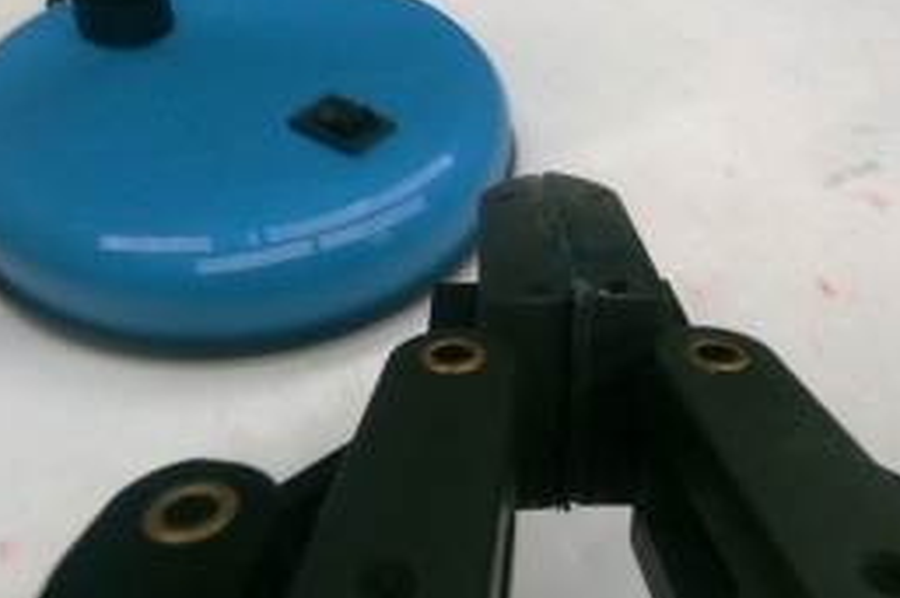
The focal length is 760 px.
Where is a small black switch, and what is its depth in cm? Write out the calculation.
Position in the image: (341, 127)
Edges: (305, 107), (379, 139)
Size in pixels = sqrt((379 - 305)**2 + (139 - 107)**2) = 81 px
Actual size ~ 2.0 cm
Distance = focal length * actual size / size in pixels = 760 * 2.0 / 81 = 18.8 cm
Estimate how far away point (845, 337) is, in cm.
18.3
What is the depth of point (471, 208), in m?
0.184
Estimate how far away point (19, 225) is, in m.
0.156
